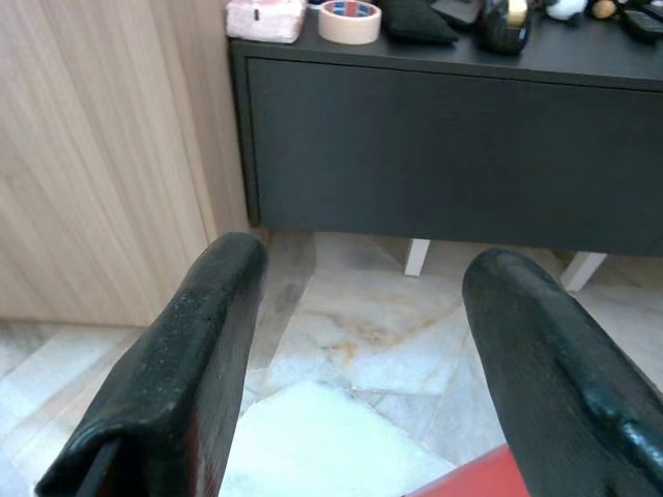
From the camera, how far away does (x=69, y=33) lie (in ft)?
1.420

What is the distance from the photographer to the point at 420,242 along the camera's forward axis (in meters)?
0.995

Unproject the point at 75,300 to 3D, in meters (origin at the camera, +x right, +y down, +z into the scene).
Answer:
(-0.477, 0.099, 0.783)

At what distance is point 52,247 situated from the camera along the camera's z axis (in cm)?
68.0

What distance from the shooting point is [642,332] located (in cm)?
100.2

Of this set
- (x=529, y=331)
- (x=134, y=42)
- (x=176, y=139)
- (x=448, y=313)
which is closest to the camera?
(x=529, y=331)

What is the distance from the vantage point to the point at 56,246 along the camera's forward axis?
26.65 inches

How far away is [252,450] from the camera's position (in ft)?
2.520

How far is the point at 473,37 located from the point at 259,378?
74.1 centimetres

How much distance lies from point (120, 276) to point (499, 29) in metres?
0.725

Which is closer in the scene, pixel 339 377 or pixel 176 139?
pixel 176 139

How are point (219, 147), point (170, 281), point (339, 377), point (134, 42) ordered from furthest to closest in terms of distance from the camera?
point (339, 377)
point (170, 281)
point (219, 147)
point (134, 42)

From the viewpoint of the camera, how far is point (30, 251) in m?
0.687

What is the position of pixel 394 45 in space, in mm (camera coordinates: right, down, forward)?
(94, -307, 638)

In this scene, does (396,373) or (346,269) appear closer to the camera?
(396,373)

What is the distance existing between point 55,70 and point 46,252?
343 mm

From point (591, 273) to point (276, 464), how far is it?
842 millimetres

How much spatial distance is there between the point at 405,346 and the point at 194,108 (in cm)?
67.0

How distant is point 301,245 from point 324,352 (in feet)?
1.083

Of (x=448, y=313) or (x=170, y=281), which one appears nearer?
(x=170, y=281)

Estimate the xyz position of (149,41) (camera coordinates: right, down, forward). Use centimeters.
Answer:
(-18.8, -21.3, 43.5)

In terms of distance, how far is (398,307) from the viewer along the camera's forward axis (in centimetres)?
102.0

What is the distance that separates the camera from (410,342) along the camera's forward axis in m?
0.953
